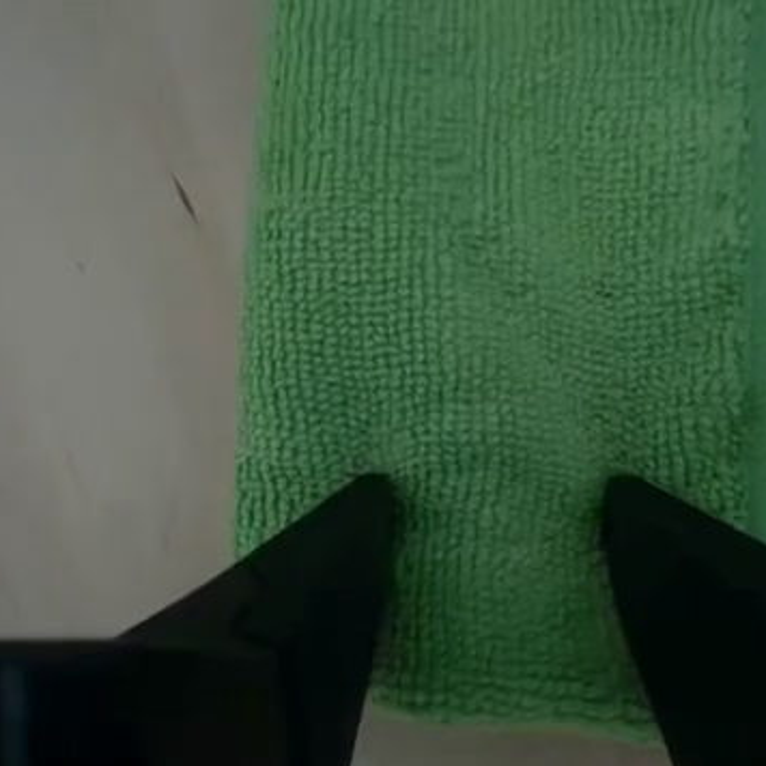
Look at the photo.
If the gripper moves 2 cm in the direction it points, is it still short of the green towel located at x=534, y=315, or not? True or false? False
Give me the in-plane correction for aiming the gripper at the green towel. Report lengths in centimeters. right: 0.4, up: 3.0
